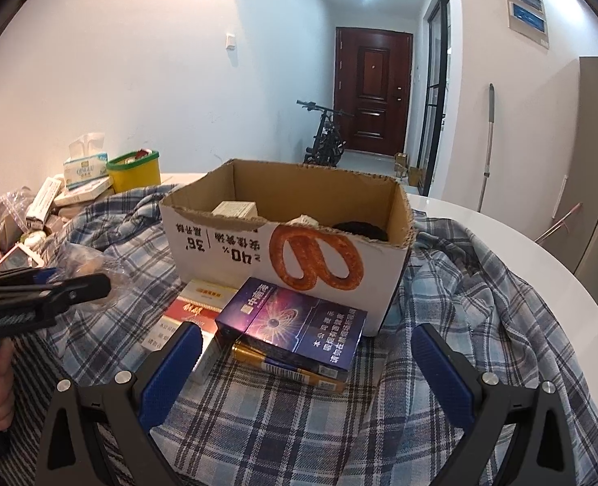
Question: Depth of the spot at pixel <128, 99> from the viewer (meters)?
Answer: 0.62

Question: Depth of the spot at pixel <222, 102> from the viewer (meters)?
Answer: 1.14

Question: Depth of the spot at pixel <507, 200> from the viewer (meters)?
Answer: 1.14

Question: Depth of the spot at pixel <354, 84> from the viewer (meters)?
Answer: 3.27

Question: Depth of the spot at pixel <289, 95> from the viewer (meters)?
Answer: 1.94

